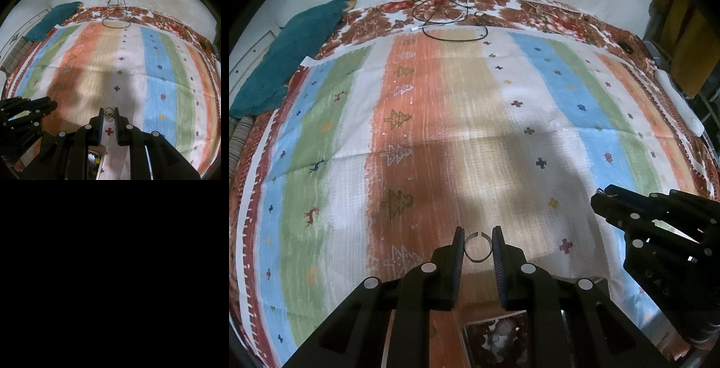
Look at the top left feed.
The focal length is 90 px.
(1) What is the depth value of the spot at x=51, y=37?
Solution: Approximately 40.9 centimeters.
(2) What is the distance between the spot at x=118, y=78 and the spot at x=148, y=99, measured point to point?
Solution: Approximately 10.4 centimeters.
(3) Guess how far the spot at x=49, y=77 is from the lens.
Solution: Approximately 25.6 centimeters.
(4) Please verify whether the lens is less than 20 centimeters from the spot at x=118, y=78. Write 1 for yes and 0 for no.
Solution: 0
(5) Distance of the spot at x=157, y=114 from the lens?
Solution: Approximately 19.6 centimeters.
